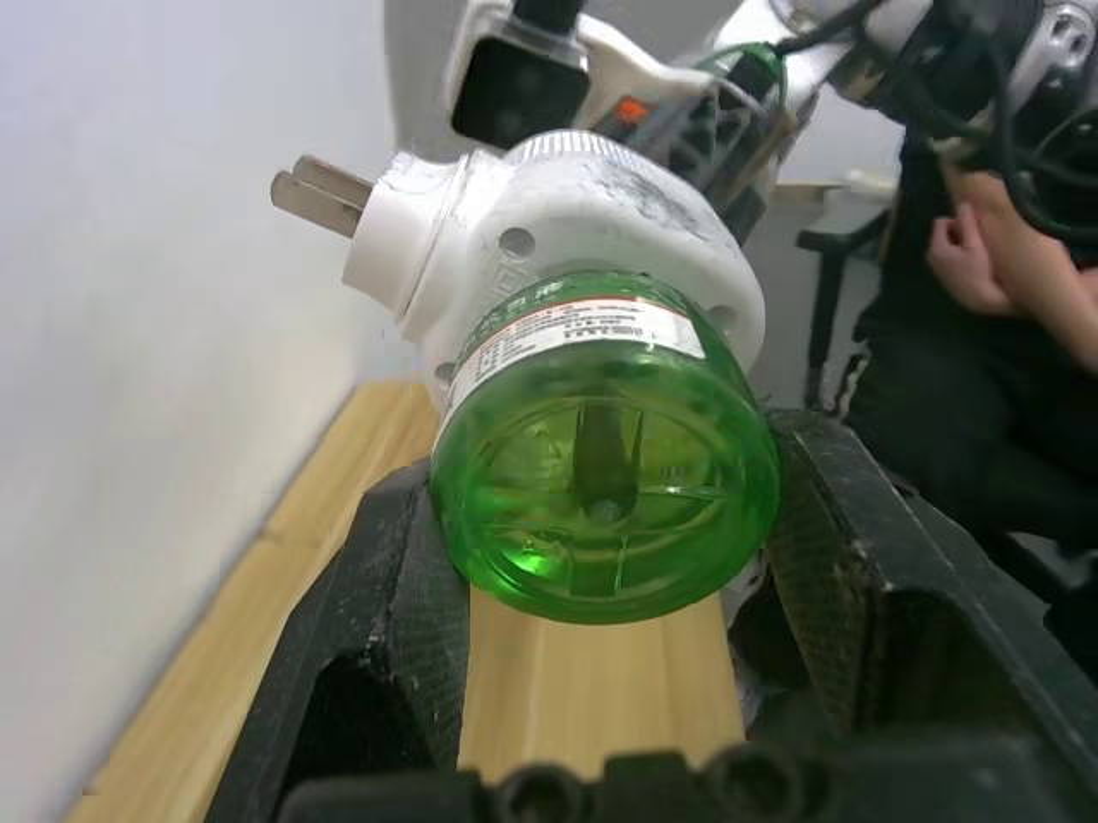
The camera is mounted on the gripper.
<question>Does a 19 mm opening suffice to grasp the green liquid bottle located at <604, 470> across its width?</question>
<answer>No.</answer>
